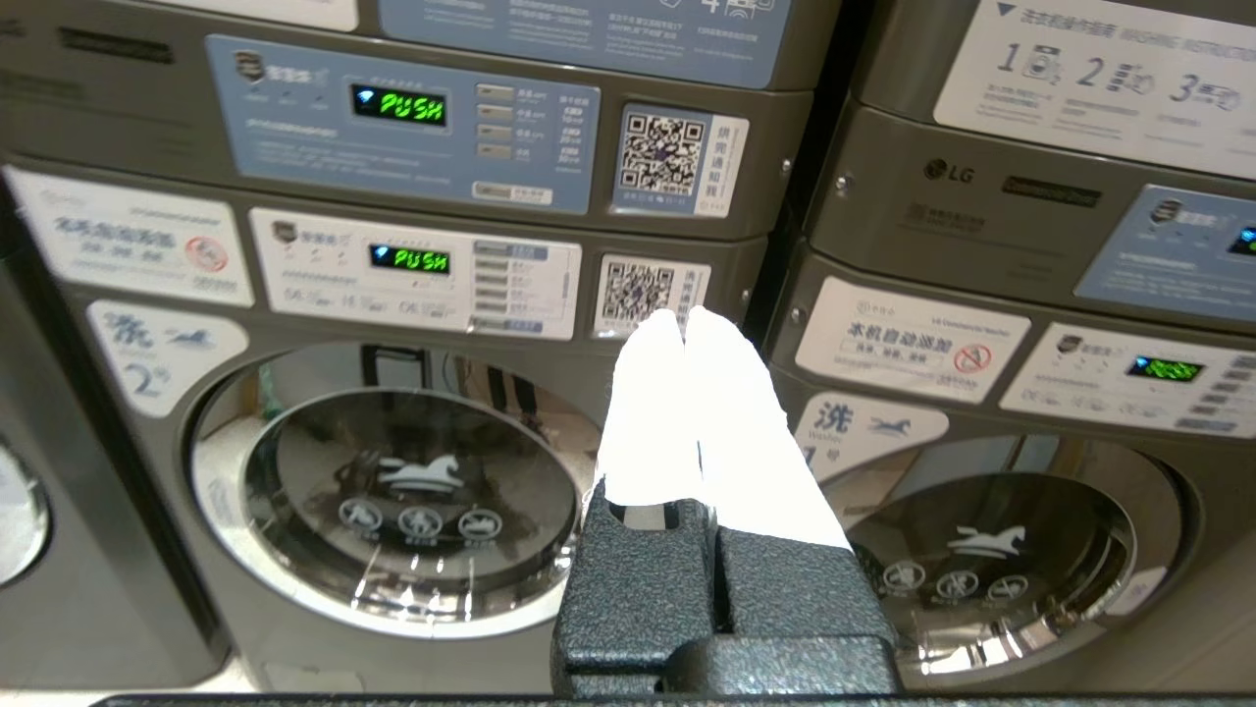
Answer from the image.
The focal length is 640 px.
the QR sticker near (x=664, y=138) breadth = 62 mm.
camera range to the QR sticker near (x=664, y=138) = 508 mm.
